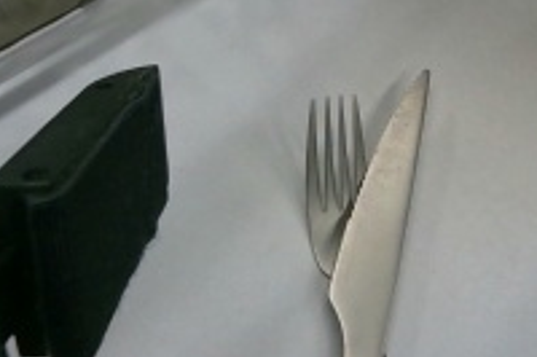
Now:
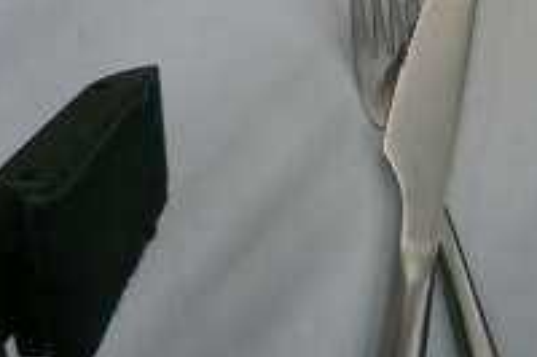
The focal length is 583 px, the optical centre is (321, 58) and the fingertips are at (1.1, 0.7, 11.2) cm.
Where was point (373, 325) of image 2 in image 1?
out of view
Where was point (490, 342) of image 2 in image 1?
out of view
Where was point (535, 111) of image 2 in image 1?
[468, 266]
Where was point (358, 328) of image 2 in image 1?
out of view
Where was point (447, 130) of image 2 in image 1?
[387, 280]
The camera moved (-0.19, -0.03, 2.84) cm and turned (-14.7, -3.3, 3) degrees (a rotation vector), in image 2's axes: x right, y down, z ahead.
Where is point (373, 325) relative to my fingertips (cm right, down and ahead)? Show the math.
Match in image 1: out of view, so can't triangulate
Depth by eye ~ 15.6 cm
Right of the camera = (x - centre x) * depth / focal length = (373 - 321) * 15.6 / 583 = 1.4 cm
Down from the camera = (y - centre y) * depth / focal length = (325 - 58) * 15.6 / 583 = 7.1 cm
Offset = (right, down, depth) - fingertips = (1.4, 7.1, 15.6) - (1.1, 0.7, 11.2) = (0.3, 6.4, 4.4) cm
Would closing now pinch that exact spot? no
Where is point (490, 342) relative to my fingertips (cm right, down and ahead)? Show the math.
Match in image 1: out of view, so can't triangulate
Depth by eye ~ 15.7 cm
Right of the camera = (x - centre x) * depth / focal length = (490 - 321) * 15.7 / 583 = 4.6 cm
Down from the camera = (y - centre y) * depth / focal length = (342 - 58) * 15.7 / 583 = 7.6 cm
Offset = (right, down, depth) - fingertips = (4.6, 7.6, 15.7) - (1.1, 0.7, 11.2) = (3.5, 6.9, 4.5) cm
Would closing now pinch that exact spot? no
